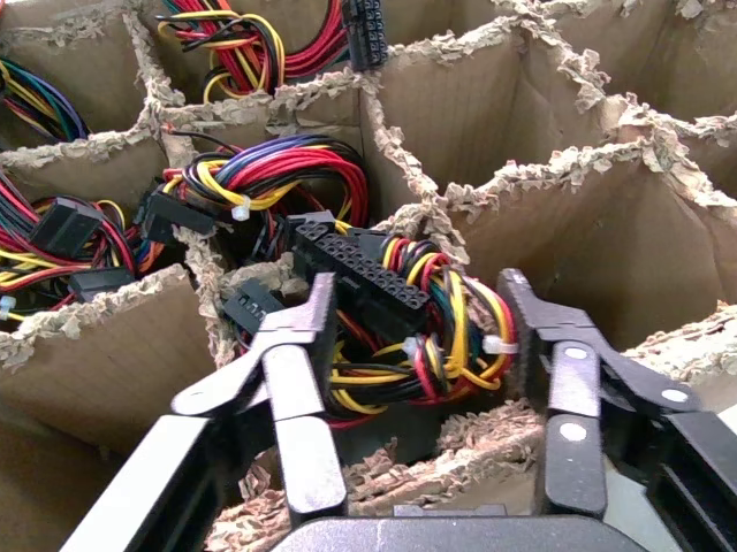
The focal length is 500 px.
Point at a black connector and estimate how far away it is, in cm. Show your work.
Location: (71, 219)
Edges: (45, 214), (86, 242)
Size in pixels = √((86 − 45)² + (242 − 214)²) = 50 px
Real size ≈ 1.7 cm
Depth = focal length × real size / size in pixels = 500 × 1.7 / 50 = 17.0 cm
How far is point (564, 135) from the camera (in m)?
0.238
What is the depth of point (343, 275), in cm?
16.3
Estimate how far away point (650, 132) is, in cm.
19.5
